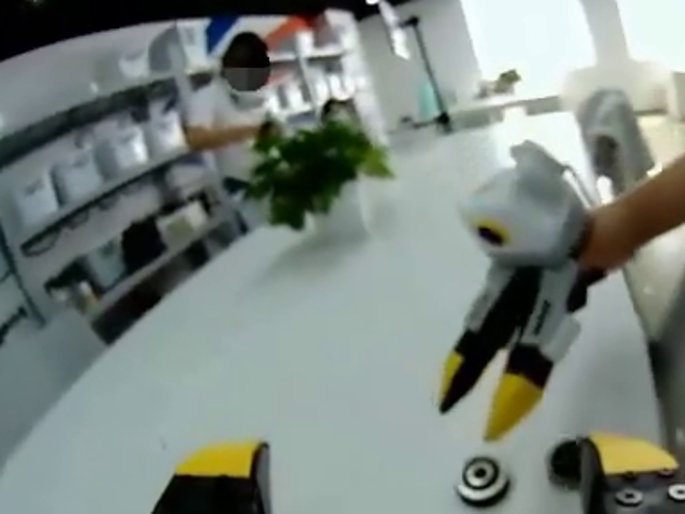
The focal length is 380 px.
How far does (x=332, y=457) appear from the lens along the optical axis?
1.129ft

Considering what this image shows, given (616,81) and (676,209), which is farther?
(616,81)

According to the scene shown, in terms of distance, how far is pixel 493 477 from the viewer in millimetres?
236

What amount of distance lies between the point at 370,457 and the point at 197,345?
0.499m

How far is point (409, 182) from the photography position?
1.208m

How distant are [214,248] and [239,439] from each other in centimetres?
275.3

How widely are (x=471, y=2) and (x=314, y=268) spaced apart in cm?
512.0

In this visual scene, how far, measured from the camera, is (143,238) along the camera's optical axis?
2115 mm

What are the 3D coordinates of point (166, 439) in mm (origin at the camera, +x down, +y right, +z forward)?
(258, -269, 467)

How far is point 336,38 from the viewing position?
4.005m

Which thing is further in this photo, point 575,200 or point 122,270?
point 122,270

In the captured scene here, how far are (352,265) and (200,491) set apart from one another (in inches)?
27.11

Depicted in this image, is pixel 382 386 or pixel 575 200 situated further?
pixel 382 386

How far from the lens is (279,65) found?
11.146 ft

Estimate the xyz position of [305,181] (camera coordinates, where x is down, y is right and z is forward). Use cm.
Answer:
(-17.0, -8.6, 84.8)

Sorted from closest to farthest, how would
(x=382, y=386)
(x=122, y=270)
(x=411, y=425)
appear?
(x=411, y=425), (x=382, y=386), (x=122, y=270)

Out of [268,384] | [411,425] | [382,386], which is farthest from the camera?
[268,384]

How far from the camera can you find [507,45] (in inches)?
163.30

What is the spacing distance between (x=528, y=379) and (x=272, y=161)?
79.3cm

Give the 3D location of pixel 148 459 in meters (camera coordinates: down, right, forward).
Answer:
(0.279, -0.292, 0.437)

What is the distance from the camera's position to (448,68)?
4.713m

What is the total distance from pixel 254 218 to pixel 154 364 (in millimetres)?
868

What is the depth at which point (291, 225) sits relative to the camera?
2.980 feet
